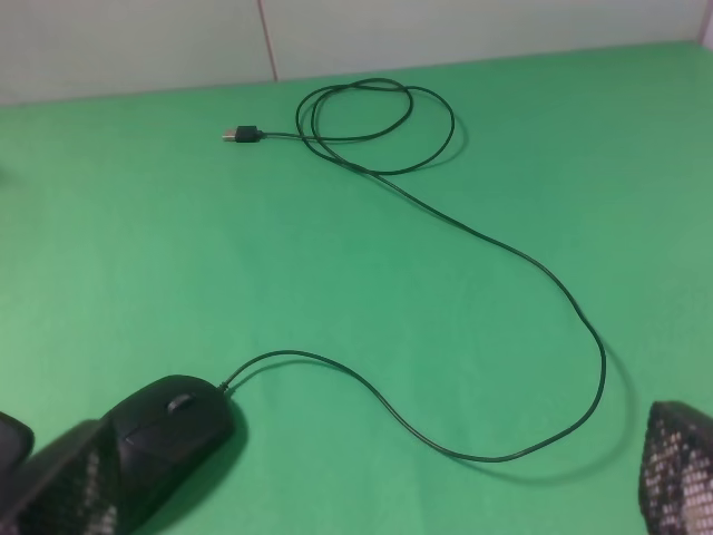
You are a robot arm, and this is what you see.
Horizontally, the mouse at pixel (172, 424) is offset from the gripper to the left.
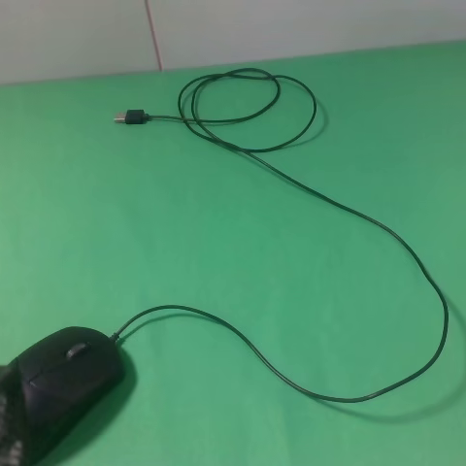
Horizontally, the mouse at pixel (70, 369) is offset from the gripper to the left.
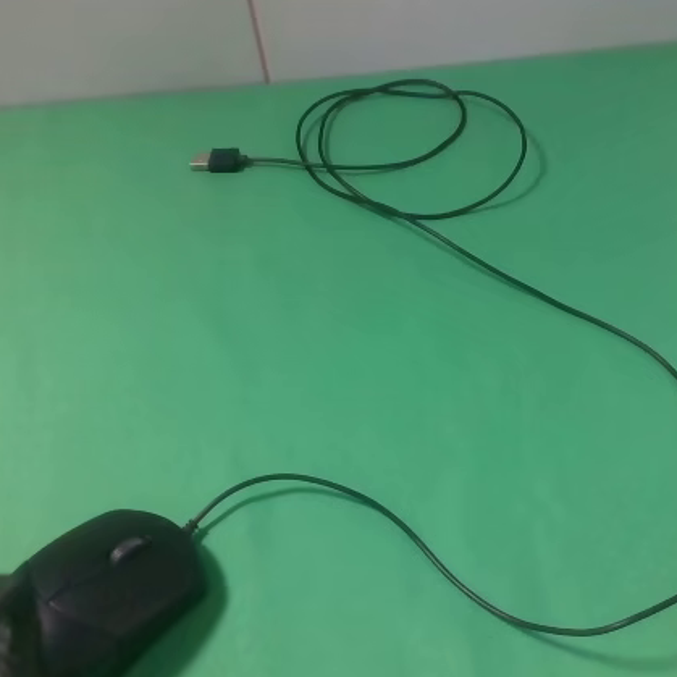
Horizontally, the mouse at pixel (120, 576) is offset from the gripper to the left.
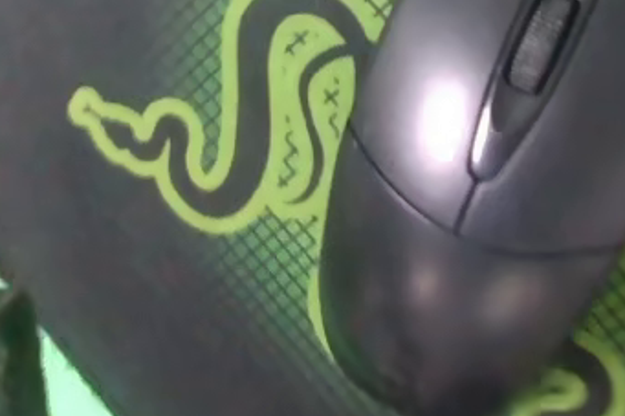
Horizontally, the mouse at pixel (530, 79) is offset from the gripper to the right.
